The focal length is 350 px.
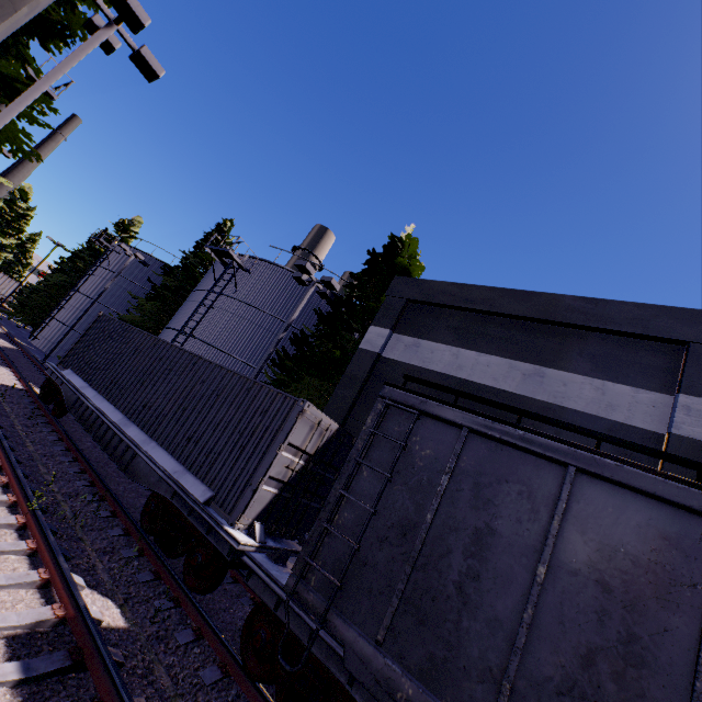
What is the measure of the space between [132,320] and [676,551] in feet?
103

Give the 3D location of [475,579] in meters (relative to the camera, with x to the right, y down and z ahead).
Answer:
(1.48, 2.71, 4.16)

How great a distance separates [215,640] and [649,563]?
6063mm

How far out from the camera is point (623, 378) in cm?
911

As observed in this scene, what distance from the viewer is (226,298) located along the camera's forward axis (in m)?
21.1

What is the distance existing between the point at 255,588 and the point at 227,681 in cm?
118

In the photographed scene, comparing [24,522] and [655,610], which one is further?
[24,522]

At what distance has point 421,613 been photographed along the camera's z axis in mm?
4219

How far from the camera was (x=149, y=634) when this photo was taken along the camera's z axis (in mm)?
5262

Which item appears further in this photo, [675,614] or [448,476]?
[448,476]

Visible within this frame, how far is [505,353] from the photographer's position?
10.9m

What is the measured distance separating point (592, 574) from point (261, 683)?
468 centimetres

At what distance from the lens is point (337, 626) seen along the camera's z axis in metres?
4.51

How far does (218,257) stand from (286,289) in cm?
504

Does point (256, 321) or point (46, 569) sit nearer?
point (46, 569)

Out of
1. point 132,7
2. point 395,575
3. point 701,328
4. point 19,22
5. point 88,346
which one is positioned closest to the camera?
point 395,575

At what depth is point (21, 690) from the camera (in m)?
3.49

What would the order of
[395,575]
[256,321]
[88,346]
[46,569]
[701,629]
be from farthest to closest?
1. [256,321]
2. [88,346]
3. [46,569]
4. [395,575]
5. [701,629]

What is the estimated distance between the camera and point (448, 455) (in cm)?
503

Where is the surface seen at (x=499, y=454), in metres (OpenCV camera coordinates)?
(2.01, 1.40, 4.74)

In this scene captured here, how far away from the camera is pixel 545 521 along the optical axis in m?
4.15

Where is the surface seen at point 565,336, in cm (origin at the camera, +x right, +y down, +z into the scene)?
(631, -44, 1033)

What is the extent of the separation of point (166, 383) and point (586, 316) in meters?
12.1
